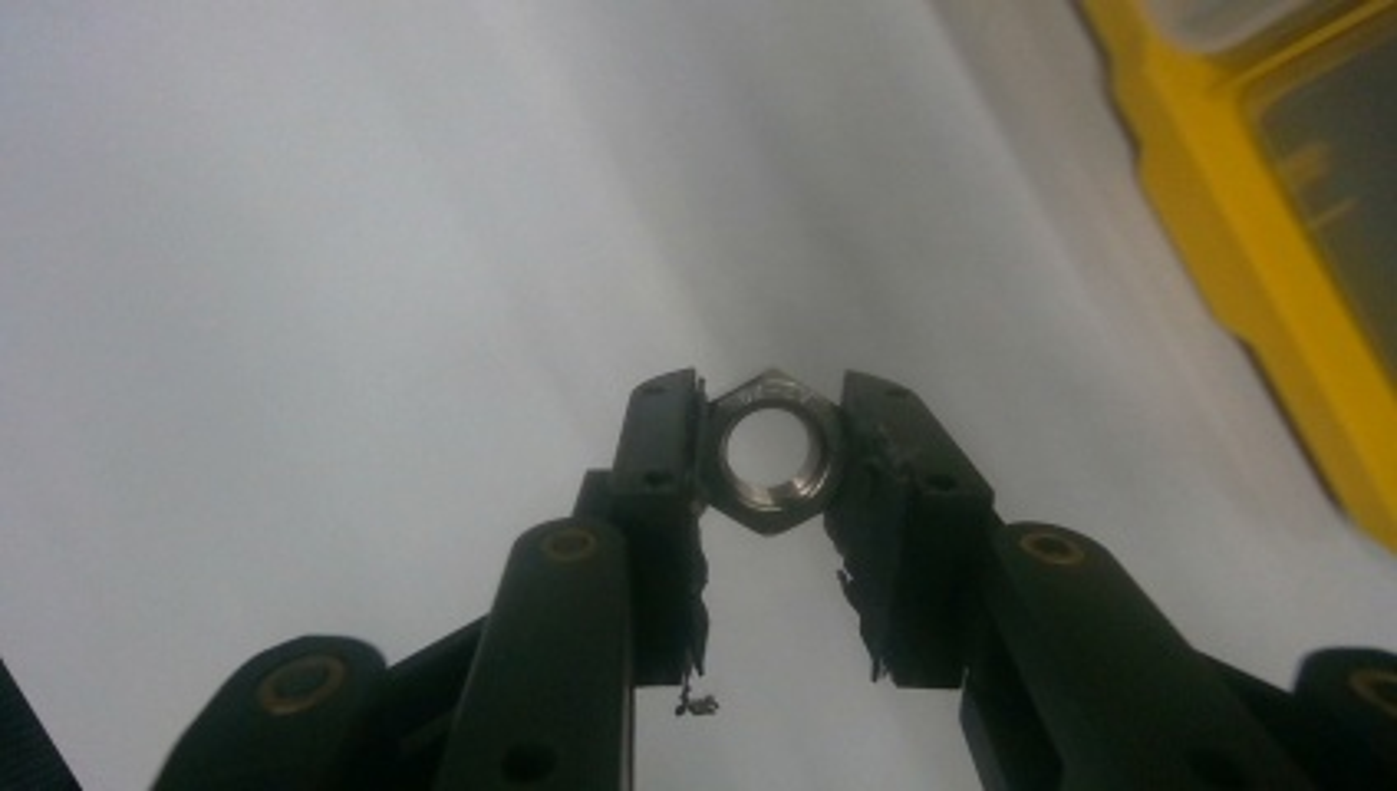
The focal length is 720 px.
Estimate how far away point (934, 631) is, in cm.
7.7
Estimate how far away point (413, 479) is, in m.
0.20
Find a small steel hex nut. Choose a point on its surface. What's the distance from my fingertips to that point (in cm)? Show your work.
Where the fingertips would meet: pixel (754, 436), depth ≈ 11.2 cm
Small steel hex nut: pixel (779, 505), depth ≈ 8.9 cm
Ahead = object depth - fingertip depth = 8.9 - 11.2 = -2.3 cm
Right of the fingertips ≈ 0.1 cm
Down from the fingertips ≈ 0.7 cm
Total distance = √(ahead² + right² + down²) = √((-2.3)² + 0.1² + 0.7²) = 2.4 cm
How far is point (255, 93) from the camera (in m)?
0.20
